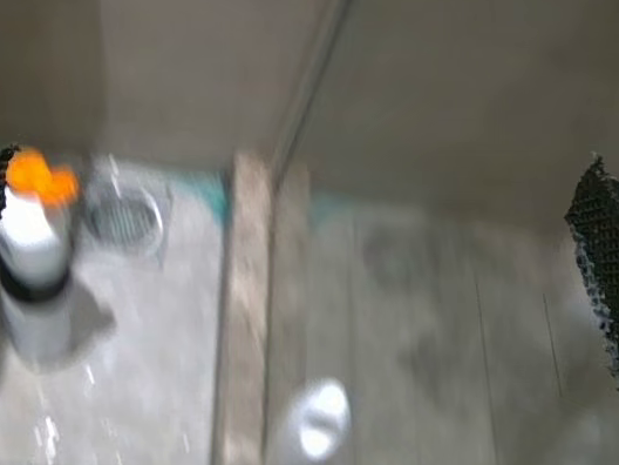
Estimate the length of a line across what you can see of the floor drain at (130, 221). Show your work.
Physical size ≈ 8.7 cm
Endpoints: (84, 221), (161, 221)
Size in the image = 161 - 84 = 77 px
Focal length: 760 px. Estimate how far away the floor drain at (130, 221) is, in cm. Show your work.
Distance = focal length · physical size / size in the image = 760 · 8.7 / 77 = 85.9 cm
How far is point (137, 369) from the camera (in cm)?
77.6
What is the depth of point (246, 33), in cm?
67.4
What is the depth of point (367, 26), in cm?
63.5
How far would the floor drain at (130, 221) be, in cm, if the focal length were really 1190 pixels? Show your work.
Distance = focal length · physical size / size in the image = 1190 · 8.7 / 77 = 134.5 cm
